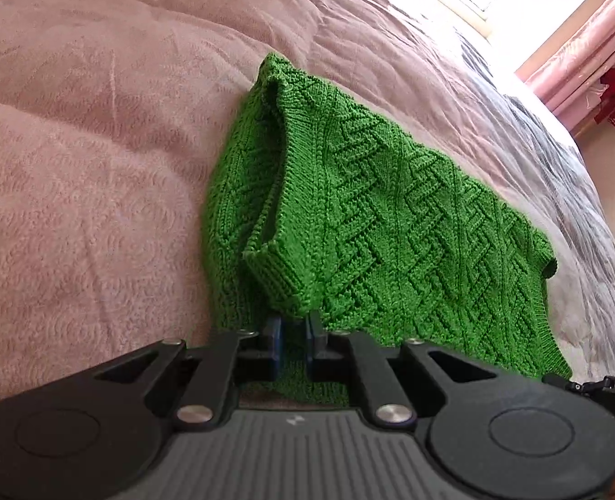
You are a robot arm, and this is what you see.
the spot at (192, 390) distance from lens: 69 mm
estimated depth of the spot at (402, 423): 59 mm
the pink bedspread located at (76, 150) ↔ the spot at (198, 198) distance: 85 mm
the pink bedspread located at (76, 150) camera distance: 165 mm
the spot at (216, 393) depth estimate: 68 mm
the green knitted sweater located at (387, 218) → the spot at (109, 286) length: 183 mm
